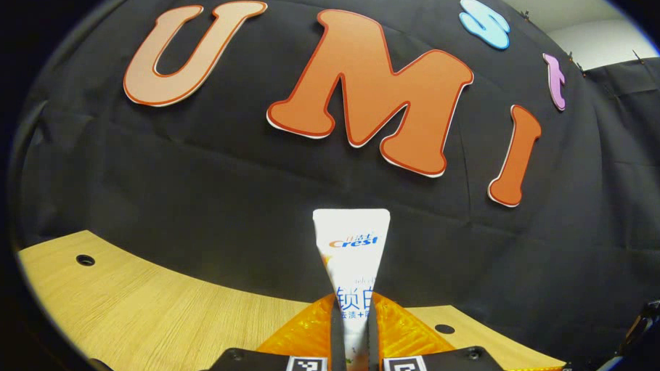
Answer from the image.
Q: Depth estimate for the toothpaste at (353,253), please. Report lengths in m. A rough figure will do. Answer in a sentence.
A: Measured from the camera, the toothpaste at (353,253) is 0.12 meters away.
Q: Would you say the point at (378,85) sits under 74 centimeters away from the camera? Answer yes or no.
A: Yes.
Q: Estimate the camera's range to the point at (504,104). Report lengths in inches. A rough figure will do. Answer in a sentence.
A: The camera sees the point at (504,104) at a depth of 18 inches.
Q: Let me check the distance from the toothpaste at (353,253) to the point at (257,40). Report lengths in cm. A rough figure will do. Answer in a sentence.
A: The toothpaste at (353,253) and the point at (257,40) sit about 46 centimeters from each other.
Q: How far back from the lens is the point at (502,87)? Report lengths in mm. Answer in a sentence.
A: Looking through the camera, the point at (502,87) is about 446 millimeters away.
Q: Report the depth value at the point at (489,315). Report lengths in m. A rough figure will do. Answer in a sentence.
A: Relative to the camera, the point at (489,315) sits at a depth of 0.50 meters.
